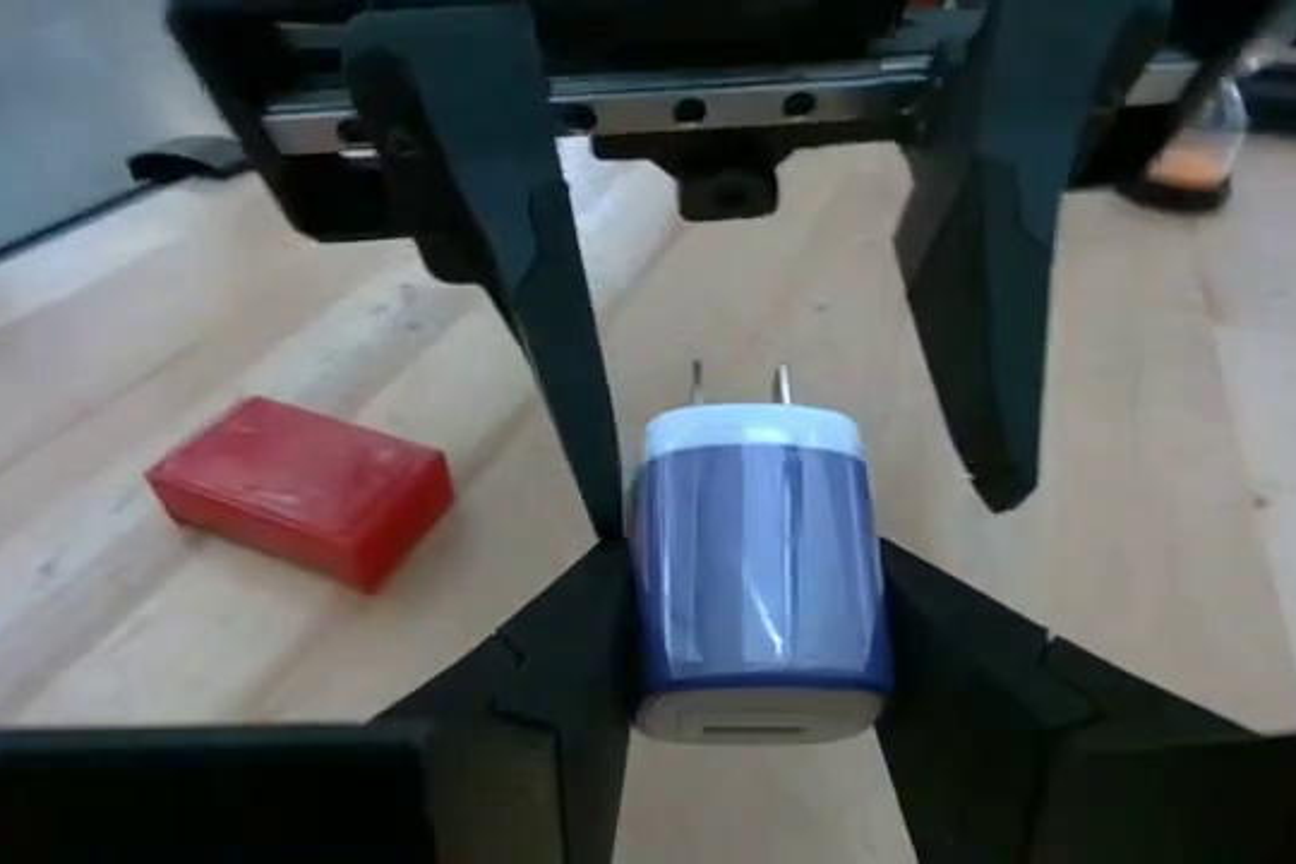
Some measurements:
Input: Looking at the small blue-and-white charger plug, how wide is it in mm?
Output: It measures about 29 mm.
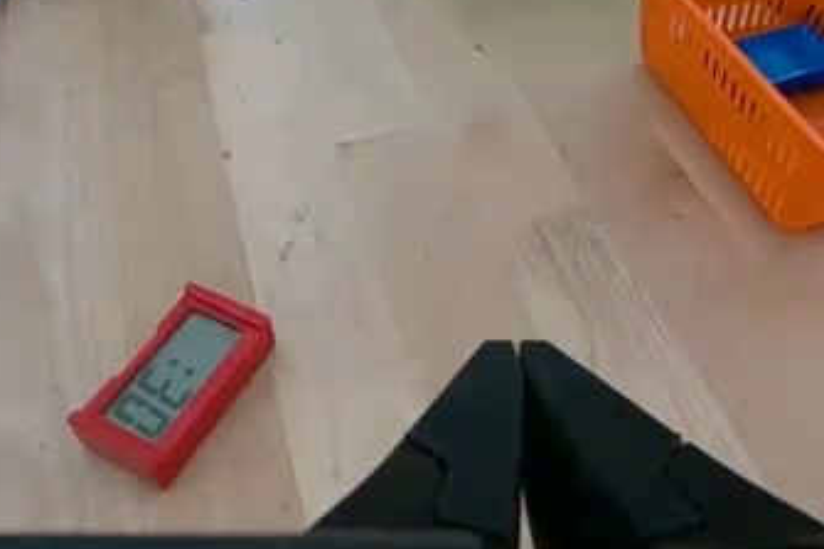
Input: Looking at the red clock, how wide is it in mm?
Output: It measures about 36 mm.
